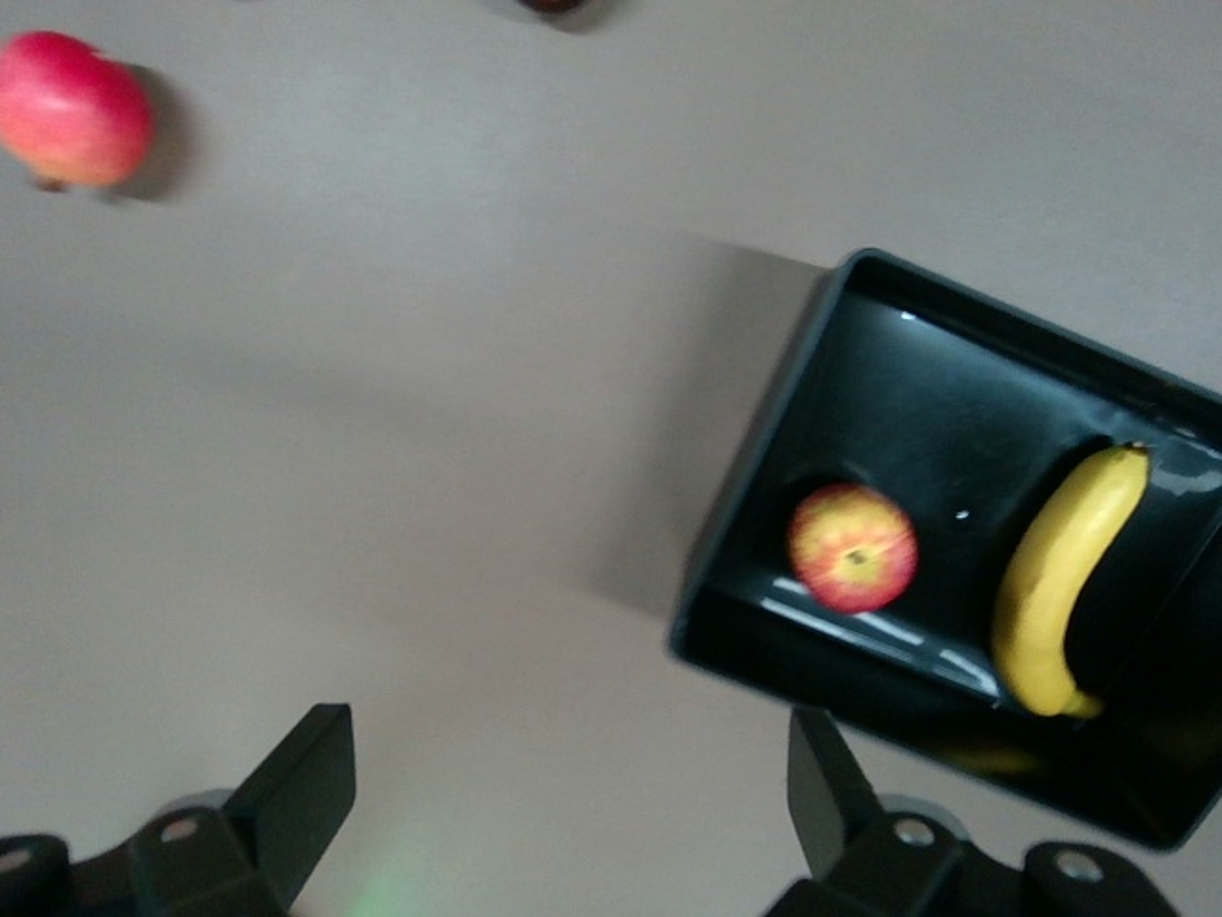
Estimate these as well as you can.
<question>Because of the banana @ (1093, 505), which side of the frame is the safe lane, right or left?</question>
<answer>left</answer>
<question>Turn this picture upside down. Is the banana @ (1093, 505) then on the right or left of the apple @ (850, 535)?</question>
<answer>left</answer>
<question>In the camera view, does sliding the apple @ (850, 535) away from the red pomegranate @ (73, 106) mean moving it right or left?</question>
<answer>right</answer>
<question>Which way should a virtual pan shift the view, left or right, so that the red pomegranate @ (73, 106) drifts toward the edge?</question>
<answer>right</answer>
